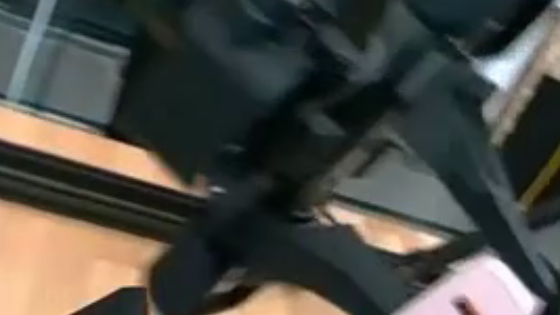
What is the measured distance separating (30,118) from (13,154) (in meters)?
0.103

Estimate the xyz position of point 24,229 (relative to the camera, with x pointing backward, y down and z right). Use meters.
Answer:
(-0.602, 0.065, -0.228)

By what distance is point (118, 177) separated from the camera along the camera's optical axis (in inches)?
27.93

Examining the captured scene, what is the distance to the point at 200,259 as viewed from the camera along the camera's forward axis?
27.2 cm

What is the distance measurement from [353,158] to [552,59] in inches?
141.44

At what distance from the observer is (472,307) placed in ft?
0.737

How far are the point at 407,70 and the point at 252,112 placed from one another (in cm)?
6.4

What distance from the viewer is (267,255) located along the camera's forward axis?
0.261 m

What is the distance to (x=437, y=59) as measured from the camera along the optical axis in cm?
24.5

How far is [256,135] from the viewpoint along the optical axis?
0.234 meters

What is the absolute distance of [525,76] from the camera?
11.637 feet

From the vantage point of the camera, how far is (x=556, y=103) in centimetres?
342.4

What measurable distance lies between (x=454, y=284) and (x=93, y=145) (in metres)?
0.605

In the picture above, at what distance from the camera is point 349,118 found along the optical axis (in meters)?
0.248

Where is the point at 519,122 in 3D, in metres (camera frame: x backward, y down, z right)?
(-3.540, -0.177, 1.246)

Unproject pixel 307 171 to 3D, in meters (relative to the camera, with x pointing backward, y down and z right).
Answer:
(-0.251, 0.005, 0.010)

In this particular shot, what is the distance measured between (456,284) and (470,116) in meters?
0.059

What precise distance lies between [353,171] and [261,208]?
0.038 metres
